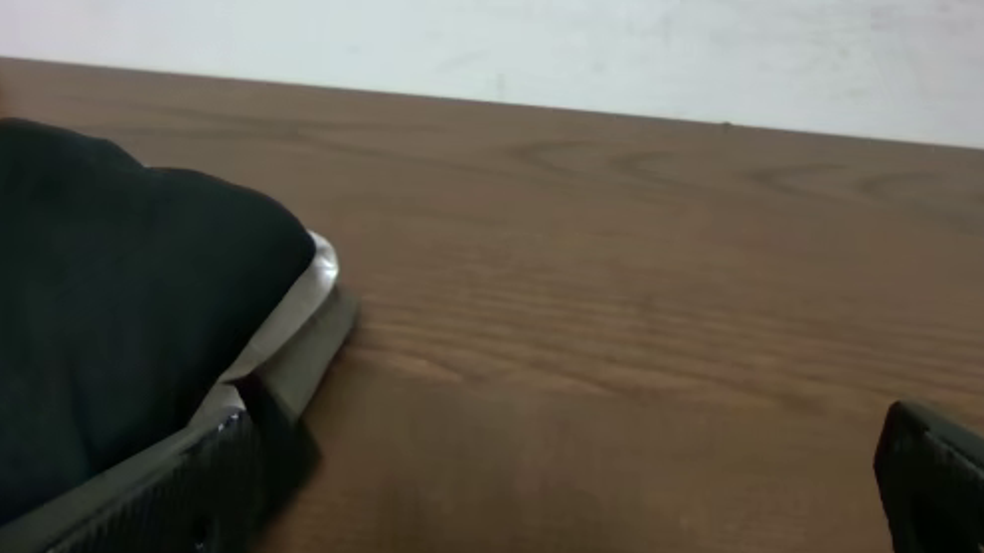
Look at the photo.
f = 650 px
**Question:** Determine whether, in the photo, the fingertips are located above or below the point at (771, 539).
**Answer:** Above.

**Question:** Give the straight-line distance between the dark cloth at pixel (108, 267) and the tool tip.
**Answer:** 15.4 cm.

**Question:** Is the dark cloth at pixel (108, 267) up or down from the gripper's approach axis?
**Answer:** Down.

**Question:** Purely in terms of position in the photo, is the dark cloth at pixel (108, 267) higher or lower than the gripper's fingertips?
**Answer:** Higher.

